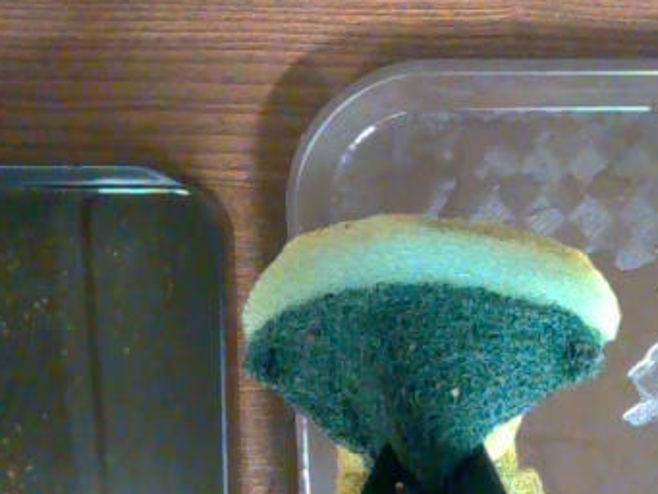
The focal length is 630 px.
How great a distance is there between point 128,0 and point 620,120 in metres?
0.179

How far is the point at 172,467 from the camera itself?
24.5cm

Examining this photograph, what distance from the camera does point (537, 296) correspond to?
8.6cm

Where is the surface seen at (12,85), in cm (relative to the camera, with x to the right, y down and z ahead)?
(-10.9, -5.7, 24.1)

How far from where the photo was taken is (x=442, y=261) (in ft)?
0.286

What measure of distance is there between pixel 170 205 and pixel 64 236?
39mm

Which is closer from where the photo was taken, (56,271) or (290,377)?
(290,377)

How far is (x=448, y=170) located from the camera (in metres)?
0.222

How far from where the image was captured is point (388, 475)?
78mm

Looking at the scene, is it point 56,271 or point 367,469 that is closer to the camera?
point 367,469

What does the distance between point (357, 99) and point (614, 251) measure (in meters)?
0.108

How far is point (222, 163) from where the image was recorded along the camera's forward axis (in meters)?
0.234

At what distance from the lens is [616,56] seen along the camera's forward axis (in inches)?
8.32

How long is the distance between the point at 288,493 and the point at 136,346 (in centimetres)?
7.8

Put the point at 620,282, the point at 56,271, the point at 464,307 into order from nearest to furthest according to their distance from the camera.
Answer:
the point at 464,307, the point at 620,282, the point at 56,271

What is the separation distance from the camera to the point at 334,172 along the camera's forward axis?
0.225 m

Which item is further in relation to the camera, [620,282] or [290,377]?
[620,282]

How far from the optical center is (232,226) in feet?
0.774

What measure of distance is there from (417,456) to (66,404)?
0.198 metres

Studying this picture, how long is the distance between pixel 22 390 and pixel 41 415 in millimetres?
11

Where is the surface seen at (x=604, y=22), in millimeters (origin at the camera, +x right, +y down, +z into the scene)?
(99, -81, 211)

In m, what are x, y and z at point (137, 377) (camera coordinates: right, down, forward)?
(-0.068, 0.047, 0.243)

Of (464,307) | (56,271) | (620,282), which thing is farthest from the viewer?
(56,271)
